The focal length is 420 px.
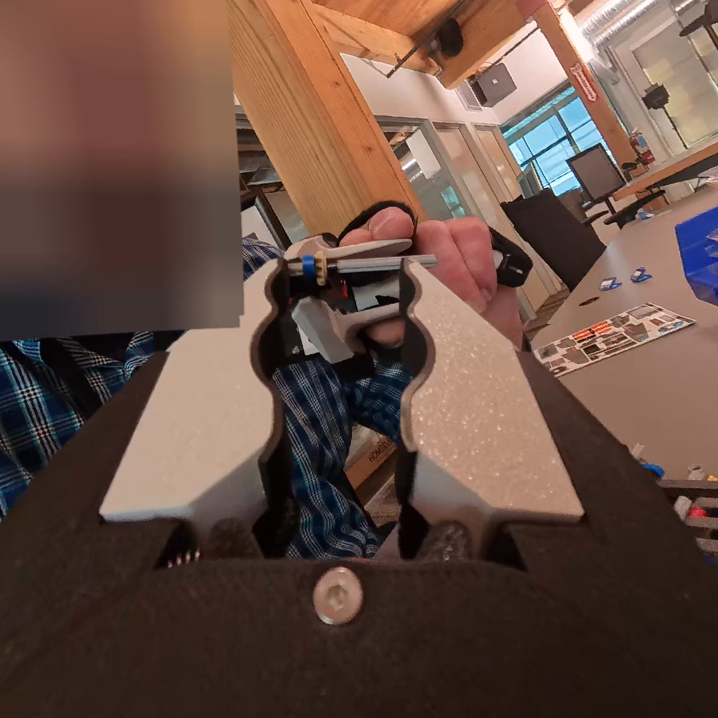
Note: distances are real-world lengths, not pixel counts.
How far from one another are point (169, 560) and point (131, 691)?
1.6 centimetres

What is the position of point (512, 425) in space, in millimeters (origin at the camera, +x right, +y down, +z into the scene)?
(27, 11, 79)

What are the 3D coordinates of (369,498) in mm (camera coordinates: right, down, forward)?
(47, 693, 2320)

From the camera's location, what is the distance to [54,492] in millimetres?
66

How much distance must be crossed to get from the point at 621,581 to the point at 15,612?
0.075 m

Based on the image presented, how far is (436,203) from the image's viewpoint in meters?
4.461

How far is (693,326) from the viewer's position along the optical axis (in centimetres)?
44.8

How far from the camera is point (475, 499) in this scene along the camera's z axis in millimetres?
68

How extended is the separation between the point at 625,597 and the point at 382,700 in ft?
0.110

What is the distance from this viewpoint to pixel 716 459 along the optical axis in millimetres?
269

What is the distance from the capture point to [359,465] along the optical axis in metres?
2.273

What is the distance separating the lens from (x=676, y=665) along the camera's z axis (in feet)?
0.177

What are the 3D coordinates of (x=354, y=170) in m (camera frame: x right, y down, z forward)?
(-0.009, -0.349, 0.734)

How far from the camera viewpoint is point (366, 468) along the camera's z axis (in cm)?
235.3

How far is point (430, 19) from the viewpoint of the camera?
4.177 metres
